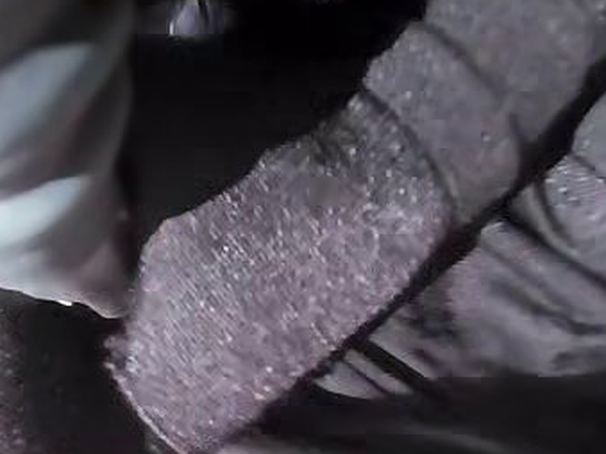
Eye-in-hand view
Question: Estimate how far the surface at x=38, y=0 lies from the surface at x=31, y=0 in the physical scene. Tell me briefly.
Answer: Between the surface at x=31, y=0 and the surface at x=38, y=0, the distance is 0.1 centimeters.

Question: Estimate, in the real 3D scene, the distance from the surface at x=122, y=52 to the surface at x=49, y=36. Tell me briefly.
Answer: A string stretched from the surface at x=122, y=52 to the surface at x=49, y=36 would measure 1.3 centimeters.

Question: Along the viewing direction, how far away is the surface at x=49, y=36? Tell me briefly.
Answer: In camera coordinates, the surface at x=49, y=36 has a depth of 5.8 centimeters.

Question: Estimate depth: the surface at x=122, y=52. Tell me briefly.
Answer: Measured from the camera, the surface at x=122, y=52 is 7.0 centimeters away.

